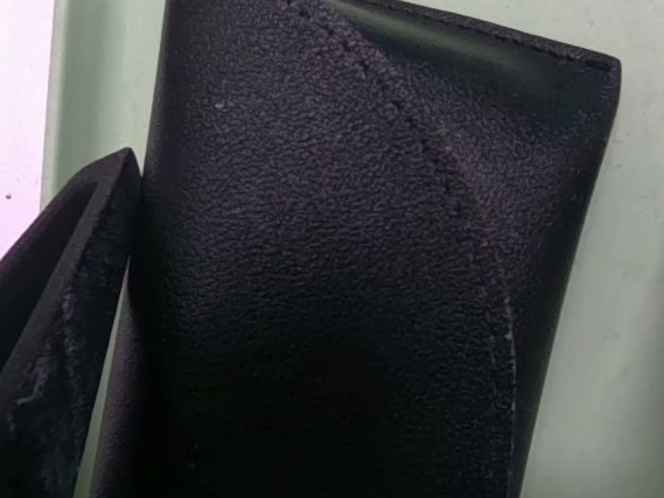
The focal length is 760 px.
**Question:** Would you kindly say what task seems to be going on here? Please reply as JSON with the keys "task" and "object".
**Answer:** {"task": "handling or reaching for an item", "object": "dark leather-like case"}

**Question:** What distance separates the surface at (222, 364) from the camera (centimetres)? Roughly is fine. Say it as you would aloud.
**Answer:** Eleven centimetres.

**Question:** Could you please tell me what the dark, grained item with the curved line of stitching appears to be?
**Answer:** A black leather-like pouch or case

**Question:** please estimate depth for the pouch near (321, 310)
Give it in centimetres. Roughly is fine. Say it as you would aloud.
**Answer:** Eleven centimetres.

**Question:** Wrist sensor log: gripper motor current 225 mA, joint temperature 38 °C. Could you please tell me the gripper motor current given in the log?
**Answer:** The gripper motor current is 225 mA.

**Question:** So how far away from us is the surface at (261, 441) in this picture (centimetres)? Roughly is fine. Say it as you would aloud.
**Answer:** Eleven centimetres.

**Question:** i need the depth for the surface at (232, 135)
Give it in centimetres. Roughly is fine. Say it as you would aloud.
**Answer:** Ten centimetres.

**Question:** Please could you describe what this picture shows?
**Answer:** The picture is a close-up of a dark, leather-like item with stitched seams on a pale greenish surface, with a dark gripper finger at the left edge.

